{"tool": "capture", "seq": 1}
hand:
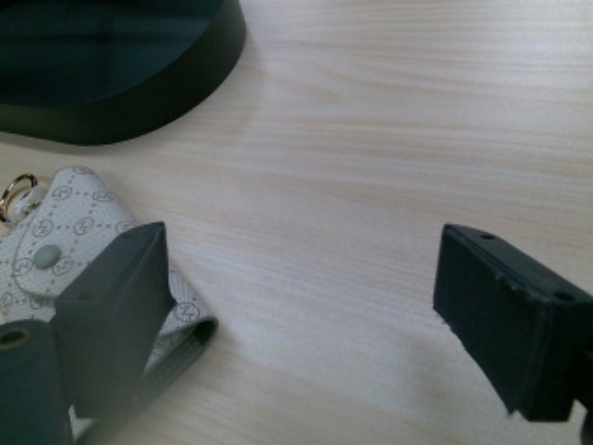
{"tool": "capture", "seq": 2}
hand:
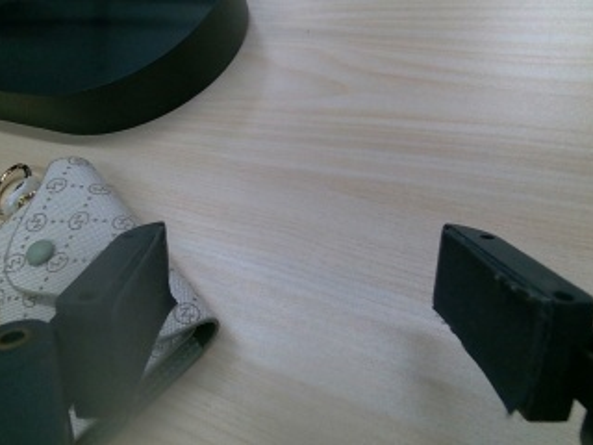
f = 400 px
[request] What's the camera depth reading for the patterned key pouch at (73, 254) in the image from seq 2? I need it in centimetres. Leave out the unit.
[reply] 13.9
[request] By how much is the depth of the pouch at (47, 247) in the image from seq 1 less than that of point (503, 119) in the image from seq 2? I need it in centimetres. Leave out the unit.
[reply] 2.3
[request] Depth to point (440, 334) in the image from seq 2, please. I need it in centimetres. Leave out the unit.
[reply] 13.3
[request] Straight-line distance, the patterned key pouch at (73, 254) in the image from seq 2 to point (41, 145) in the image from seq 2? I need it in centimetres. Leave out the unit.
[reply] 11.0
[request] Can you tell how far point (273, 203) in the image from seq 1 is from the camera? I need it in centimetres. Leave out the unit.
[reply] 17.6
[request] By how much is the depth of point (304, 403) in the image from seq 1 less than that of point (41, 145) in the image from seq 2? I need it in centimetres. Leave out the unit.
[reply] 8.0
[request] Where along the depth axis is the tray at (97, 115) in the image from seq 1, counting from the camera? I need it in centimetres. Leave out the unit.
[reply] 19.7
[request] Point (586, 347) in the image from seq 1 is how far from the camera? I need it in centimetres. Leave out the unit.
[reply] 7.0
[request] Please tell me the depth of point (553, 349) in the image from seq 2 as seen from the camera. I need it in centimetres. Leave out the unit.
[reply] 7.0
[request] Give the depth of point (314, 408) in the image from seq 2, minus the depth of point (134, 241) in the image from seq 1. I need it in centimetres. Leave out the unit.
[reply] 4.0
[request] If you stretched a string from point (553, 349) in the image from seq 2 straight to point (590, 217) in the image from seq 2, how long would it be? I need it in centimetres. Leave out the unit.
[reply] 9.7
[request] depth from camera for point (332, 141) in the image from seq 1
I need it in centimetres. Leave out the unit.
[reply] 18.8
